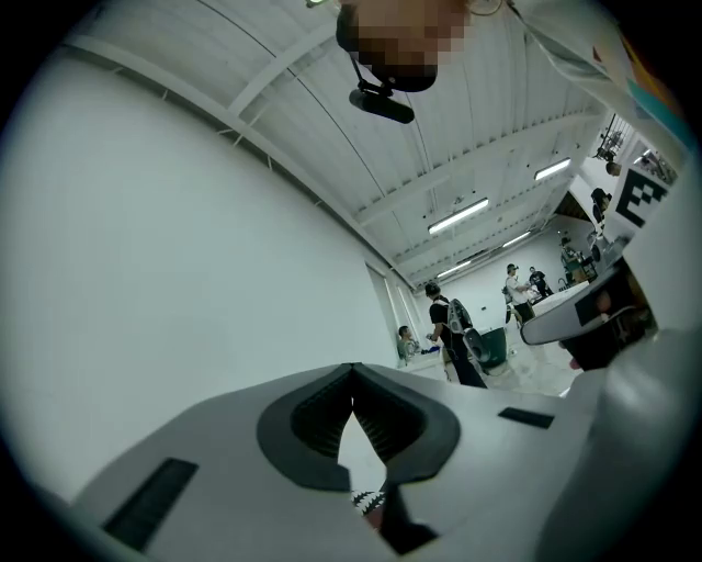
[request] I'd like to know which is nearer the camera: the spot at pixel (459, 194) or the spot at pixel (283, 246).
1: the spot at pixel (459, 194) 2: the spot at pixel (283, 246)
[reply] 2
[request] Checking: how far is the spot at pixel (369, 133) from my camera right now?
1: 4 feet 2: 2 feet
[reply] 1
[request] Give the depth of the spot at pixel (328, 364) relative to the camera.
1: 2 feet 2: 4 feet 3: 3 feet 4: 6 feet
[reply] 3
